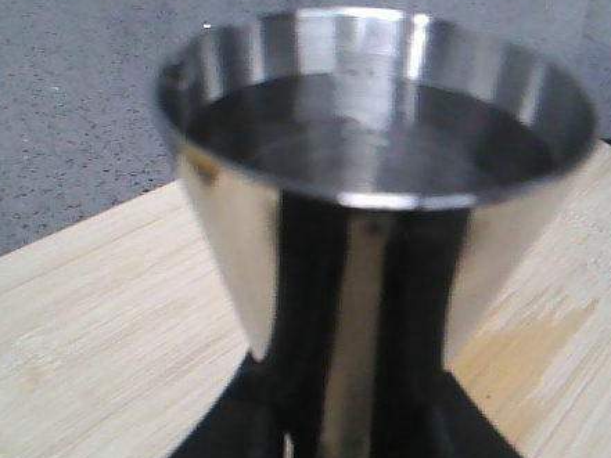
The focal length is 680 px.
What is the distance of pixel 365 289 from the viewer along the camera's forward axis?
65mm

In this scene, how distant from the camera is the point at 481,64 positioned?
0.092 m

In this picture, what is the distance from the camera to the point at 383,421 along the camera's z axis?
0.283 ft

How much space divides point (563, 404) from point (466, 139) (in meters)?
0.118

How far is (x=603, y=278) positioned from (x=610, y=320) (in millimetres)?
21

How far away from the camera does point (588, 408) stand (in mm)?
183

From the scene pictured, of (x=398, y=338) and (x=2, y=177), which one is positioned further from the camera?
(x=2, y=177)

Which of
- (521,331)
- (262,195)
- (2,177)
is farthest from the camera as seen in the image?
(2,177)

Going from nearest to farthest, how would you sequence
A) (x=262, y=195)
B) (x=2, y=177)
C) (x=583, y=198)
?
(x=262, y=195) → (x=583, y=198) → (x=2, y=177)

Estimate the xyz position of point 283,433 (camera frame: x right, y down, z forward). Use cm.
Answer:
(-0.3, 2.6, 8.9)

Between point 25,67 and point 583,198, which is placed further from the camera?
point 25,67

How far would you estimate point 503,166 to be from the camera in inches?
3.48

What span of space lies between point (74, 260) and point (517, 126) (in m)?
0.172

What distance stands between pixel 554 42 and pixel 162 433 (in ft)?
1.323

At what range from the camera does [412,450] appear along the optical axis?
0.288ft

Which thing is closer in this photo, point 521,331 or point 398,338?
point 398,338

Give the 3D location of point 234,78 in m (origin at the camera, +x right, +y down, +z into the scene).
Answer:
(-0.009, -0.020, 0.092)

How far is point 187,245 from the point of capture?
23.5cm

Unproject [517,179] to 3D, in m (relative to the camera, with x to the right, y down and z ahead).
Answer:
(0.027, -0.006, 0.086)

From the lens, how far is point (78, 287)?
216mm

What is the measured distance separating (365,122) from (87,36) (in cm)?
38.0

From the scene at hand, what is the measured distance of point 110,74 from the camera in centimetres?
38.8
